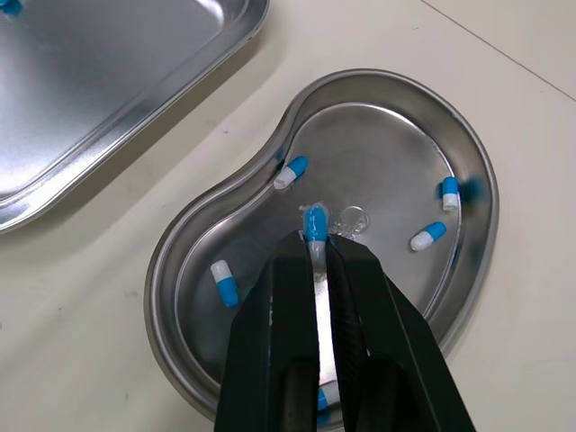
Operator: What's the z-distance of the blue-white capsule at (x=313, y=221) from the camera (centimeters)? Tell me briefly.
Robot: Maybe 11 centimetres.
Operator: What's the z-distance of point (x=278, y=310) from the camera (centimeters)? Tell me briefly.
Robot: Maybe 7 centimetres.
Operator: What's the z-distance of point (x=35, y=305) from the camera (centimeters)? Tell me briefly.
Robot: Maybe 15 centimetres.
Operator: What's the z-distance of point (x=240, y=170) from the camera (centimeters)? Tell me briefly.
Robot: Maybe 16 centimetres.
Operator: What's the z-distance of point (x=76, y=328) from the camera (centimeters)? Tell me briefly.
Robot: Maybe 15 centimetres.
